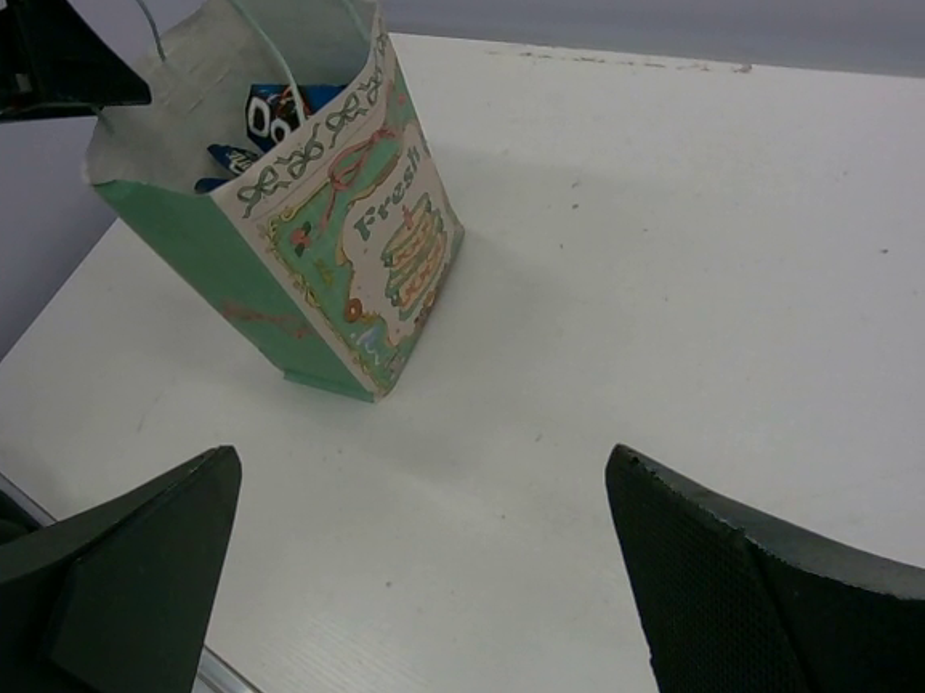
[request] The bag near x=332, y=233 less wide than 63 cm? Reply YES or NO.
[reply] YES
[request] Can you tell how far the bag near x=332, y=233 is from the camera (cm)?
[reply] 42.0 cm
